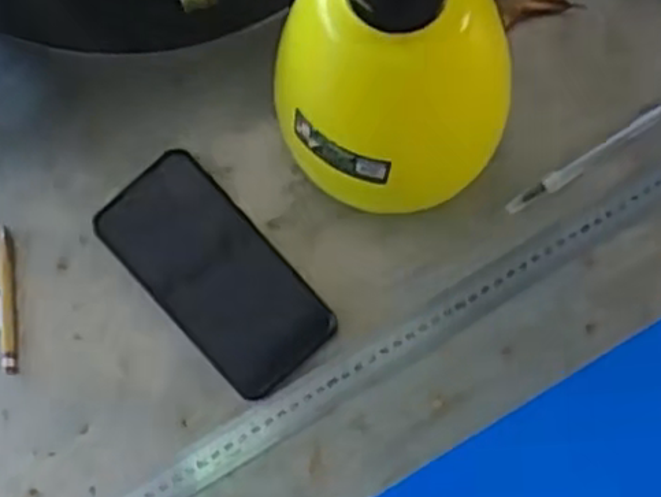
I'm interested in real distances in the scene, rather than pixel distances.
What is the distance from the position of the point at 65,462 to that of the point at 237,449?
4.47 inches

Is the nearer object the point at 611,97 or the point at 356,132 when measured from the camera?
the point at 356,132

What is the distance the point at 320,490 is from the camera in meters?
0.570

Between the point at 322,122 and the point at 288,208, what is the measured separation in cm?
12.8

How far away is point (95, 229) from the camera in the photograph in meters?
0.604

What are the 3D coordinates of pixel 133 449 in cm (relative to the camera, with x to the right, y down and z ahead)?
(-12.9, 13.3, 58.3)

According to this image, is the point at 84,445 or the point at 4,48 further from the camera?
the point at 4,48

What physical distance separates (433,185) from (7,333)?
30.1cm

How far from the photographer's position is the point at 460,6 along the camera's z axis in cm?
43.6

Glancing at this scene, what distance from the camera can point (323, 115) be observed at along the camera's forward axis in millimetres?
482

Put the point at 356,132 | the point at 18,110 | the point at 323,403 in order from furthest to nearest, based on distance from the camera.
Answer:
the point at 18,110 → the point at 323,403 → the point at 356,132

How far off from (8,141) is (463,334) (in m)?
0.335

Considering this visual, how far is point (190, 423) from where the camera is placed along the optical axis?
0.584 metres

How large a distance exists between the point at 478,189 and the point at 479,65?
5.18 inches

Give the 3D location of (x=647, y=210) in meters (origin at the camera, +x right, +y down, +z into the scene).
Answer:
(0.215, -0.026, 0.590)

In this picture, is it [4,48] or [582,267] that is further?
[4,48]

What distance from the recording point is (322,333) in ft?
1.929

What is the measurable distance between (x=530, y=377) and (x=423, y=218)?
0.421 ft

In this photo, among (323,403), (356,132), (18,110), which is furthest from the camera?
(18,110)

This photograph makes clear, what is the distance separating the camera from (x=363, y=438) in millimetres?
577

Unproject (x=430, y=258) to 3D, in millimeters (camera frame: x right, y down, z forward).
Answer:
(68, 7, 594)

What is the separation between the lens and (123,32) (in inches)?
23.31

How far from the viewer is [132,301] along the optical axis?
1.956ft
